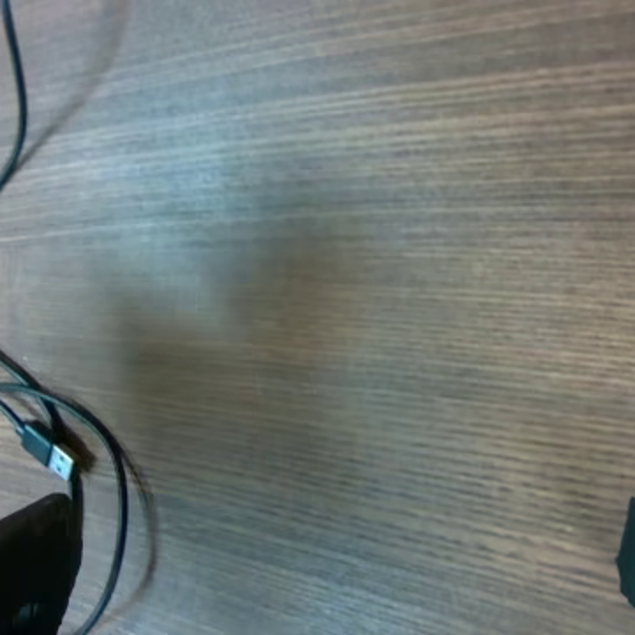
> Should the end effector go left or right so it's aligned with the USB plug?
left
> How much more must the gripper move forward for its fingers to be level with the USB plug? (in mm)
127 millimeters
